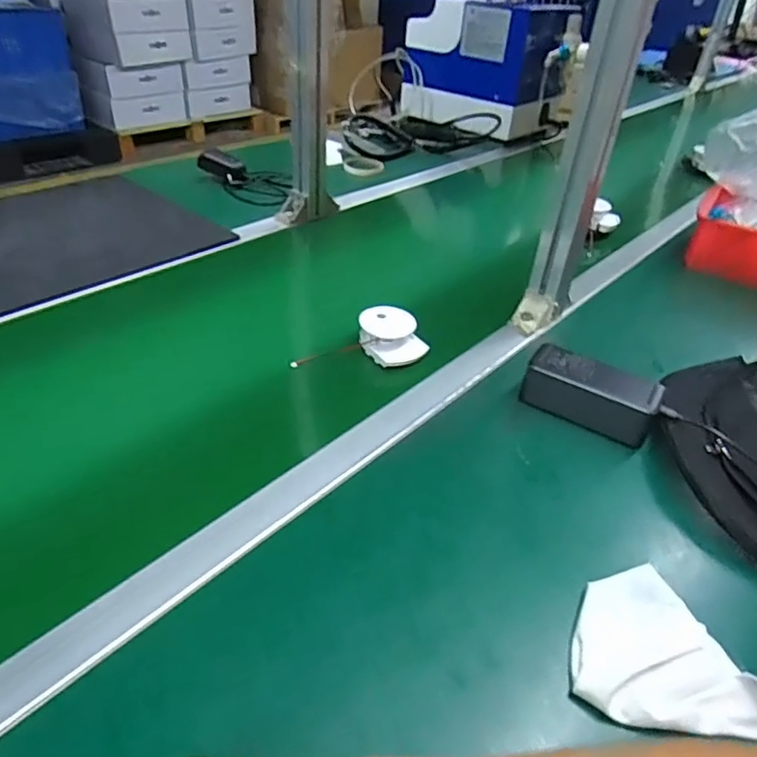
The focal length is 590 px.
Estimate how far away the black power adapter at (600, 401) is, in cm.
60.0
